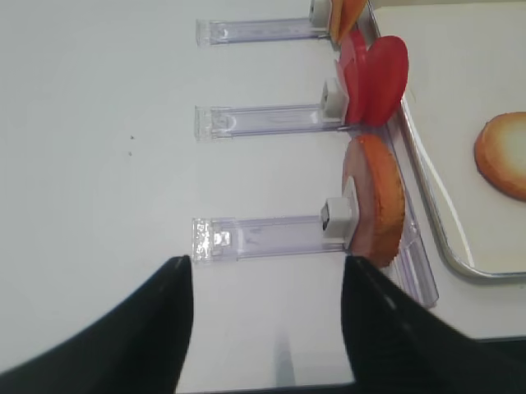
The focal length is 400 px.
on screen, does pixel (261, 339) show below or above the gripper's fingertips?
below
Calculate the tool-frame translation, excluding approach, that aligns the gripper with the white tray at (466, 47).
23.0 centimeters to the right, 4.1 centimeters up
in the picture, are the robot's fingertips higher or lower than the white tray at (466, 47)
lower
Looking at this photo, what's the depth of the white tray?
45.6 centimeters
